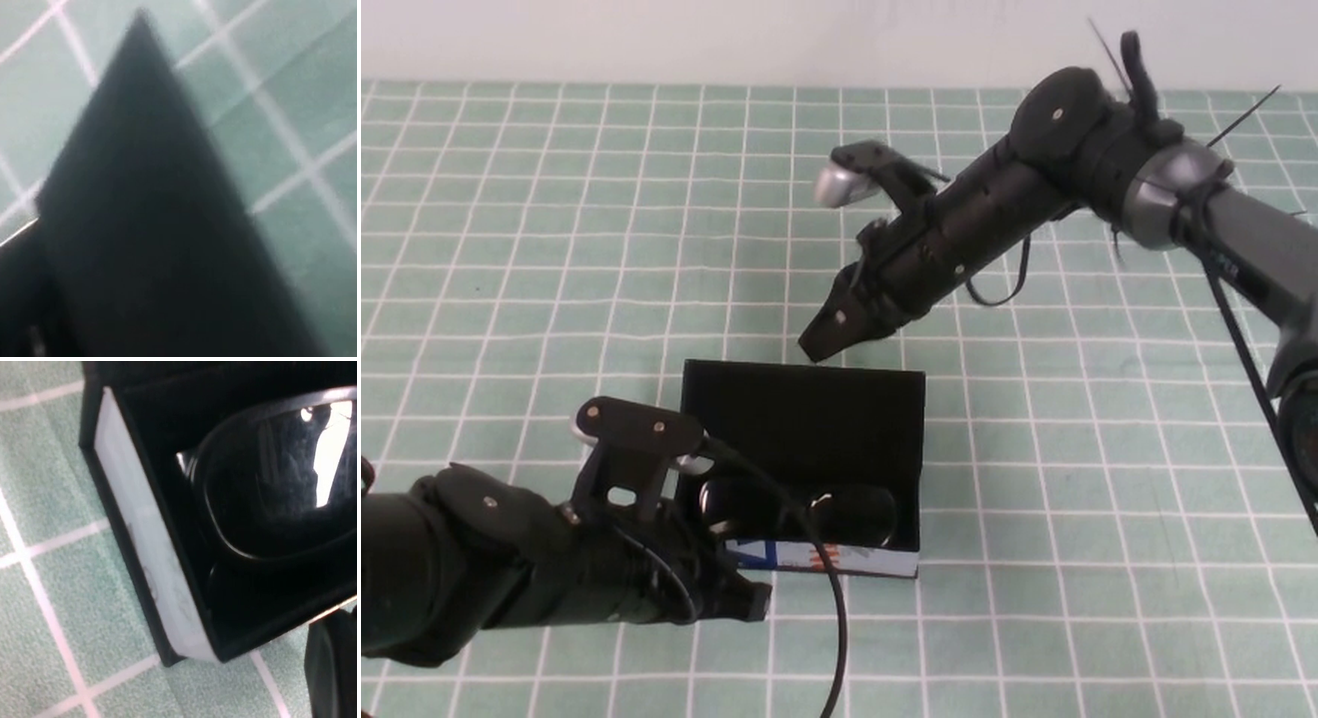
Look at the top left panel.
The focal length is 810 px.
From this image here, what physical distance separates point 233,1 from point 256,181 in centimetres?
5.3

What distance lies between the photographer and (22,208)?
10.03 inches

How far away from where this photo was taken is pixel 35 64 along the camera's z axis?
265mm

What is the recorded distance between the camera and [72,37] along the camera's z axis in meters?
0.260

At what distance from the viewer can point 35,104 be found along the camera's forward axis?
0.856 ft

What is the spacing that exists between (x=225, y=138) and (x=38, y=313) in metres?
0.069

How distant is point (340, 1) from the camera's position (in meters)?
0.218

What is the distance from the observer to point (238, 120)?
0.225m

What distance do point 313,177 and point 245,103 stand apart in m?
0.030

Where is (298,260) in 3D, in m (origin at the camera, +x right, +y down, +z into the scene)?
(0.031, 0.021, 0.208)

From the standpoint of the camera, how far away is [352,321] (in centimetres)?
19.9

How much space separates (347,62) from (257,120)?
2.8cm

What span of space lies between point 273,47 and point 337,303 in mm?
72

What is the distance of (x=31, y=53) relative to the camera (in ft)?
0.874

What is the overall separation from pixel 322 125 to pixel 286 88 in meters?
0.015

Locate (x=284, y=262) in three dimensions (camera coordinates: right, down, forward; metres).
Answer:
(0.028, 0.022, 0.210)

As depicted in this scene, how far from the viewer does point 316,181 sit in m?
0.210

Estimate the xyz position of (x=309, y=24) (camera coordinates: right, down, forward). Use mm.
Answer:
(35, -41, 221)
